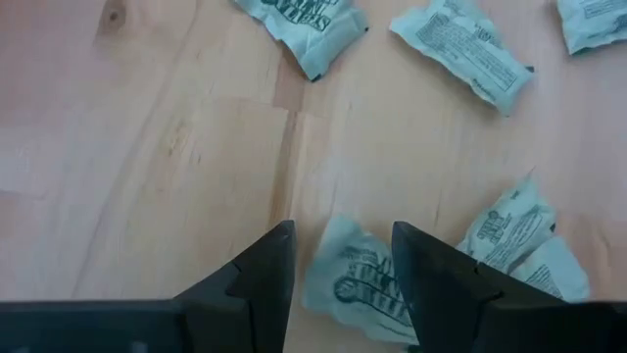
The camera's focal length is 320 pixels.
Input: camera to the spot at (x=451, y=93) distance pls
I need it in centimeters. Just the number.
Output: 12.6
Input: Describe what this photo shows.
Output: Several small pale green packets with dark printing lie scattered on a light wooden surface. Two black gripper fingers reach in from the bottom of the picture, with one of the packets between them.
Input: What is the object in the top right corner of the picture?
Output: A pale green printed packet, partly cut off
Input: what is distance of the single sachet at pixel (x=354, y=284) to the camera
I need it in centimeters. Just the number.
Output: 10.7
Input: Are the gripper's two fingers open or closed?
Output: Open, with a gap between them
